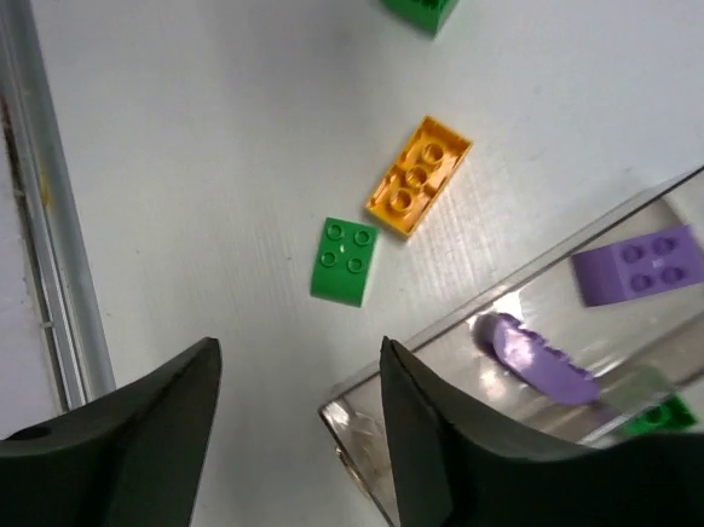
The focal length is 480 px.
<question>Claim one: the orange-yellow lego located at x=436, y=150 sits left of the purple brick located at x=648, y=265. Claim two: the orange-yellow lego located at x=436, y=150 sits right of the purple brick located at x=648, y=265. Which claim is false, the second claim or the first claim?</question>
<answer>the second claim</answer>
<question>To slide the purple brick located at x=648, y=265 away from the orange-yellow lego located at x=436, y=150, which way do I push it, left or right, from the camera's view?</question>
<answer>right</answer>
